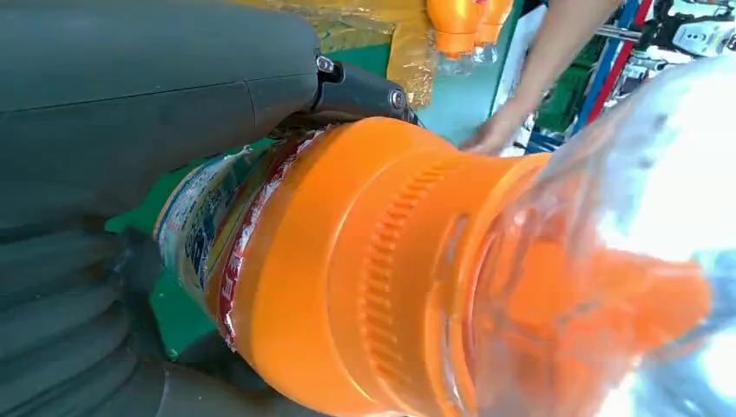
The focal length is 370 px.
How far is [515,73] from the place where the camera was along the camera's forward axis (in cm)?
86.9

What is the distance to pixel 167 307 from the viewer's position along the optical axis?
310 mm

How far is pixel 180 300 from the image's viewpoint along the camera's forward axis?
32.0cm

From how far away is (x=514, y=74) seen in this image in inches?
33.92

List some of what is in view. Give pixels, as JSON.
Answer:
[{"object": "bottle", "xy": [364, 278]}]
